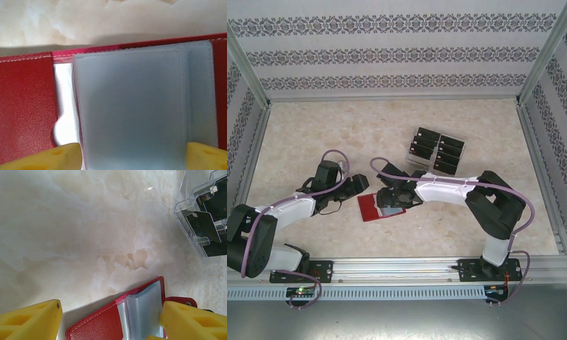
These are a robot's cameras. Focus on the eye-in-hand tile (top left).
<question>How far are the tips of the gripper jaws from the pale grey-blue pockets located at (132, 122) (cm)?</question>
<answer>1.6 cm</answer>
